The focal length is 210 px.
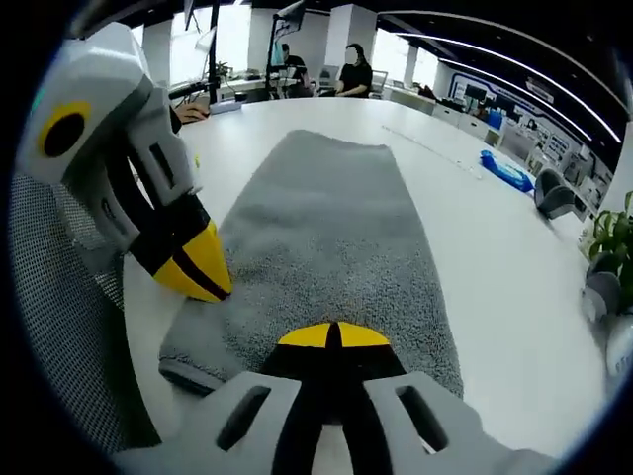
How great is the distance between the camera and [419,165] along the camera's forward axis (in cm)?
33.3

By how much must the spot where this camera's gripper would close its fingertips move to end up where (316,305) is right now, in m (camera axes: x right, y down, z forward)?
(-0.019, -0.008, 0.002)

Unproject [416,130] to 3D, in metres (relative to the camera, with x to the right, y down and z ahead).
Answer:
(0.270, -0.307, 0.540)

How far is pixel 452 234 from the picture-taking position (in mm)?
207

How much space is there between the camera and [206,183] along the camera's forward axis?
23.9 centimetres

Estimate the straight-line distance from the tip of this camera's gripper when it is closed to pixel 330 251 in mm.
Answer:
54

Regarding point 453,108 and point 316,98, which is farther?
point 453,108

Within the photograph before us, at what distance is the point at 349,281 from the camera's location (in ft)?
0.469

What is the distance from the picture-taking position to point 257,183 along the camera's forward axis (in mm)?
231

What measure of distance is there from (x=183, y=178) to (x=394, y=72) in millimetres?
6141

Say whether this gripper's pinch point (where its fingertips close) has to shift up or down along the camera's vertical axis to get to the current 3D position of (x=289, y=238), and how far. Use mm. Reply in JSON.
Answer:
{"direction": "up", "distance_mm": 49}

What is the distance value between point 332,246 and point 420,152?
0.341 meters

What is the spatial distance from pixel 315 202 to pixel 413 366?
0.168m

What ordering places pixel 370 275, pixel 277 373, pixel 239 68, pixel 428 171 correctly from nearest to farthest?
pixel 277 373, pixel 370 275, pixel 428 171, pixel 239 68

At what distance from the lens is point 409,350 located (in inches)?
4.11

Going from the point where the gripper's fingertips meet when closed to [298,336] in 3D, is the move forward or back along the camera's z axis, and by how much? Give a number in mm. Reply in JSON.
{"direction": "back", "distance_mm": 39}

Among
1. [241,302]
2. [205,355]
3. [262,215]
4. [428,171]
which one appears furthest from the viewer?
[428,171]

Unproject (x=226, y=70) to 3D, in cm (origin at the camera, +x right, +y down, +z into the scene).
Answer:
(-142.8, -226.2, 203.1)

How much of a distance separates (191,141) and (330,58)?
4.472 m

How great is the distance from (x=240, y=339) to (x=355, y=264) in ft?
0.316

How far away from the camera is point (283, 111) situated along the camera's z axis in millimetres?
545

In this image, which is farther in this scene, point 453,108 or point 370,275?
point 453,108

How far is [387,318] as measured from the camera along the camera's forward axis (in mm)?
122

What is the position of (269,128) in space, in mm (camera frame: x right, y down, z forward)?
(-128, -228, 410)

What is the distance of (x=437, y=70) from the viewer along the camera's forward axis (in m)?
4.214

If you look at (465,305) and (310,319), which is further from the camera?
(465,305)

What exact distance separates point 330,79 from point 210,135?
3.968 m
